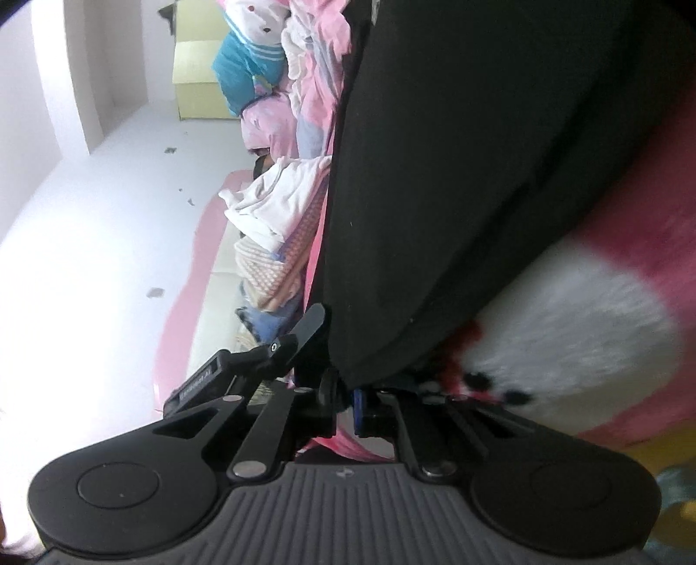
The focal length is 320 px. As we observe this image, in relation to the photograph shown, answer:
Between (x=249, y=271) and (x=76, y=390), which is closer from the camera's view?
(x=249, y=271)

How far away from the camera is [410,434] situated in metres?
0.071

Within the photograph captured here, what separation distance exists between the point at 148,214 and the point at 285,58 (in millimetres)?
1270

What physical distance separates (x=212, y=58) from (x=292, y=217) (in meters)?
1.990

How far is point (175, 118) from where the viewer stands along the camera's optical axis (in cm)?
209.6

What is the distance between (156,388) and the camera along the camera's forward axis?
109.9 cm

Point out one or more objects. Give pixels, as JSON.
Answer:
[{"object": "black mount", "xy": [198, 380]}]

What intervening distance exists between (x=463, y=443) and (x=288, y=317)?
64.1cm

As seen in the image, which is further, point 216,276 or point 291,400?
point 216,276

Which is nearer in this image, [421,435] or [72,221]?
[421,435]

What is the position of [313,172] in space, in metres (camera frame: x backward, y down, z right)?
(-0.656, -0.270, -0.069)

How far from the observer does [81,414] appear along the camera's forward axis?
976 mm

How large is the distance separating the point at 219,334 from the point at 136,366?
42.1 cm

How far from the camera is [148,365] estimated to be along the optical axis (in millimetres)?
1173

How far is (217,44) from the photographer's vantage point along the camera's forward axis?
61.61 inches

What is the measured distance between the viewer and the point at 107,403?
3.412 ft

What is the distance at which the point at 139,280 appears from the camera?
1.371 meters

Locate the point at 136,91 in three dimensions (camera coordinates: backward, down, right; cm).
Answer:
(-209.5, -194.9, -195.8)
